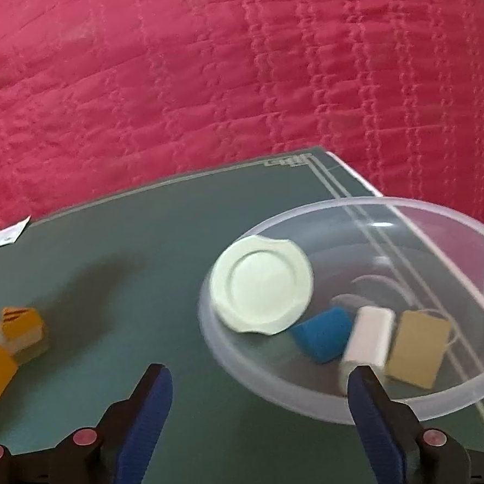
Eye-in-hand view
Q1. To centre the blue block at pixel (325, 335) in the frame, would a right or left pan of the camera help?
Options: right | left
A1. right

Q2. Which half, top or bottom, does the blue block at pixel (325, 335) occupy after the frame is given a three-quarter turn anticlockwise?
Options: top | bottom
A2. bottom

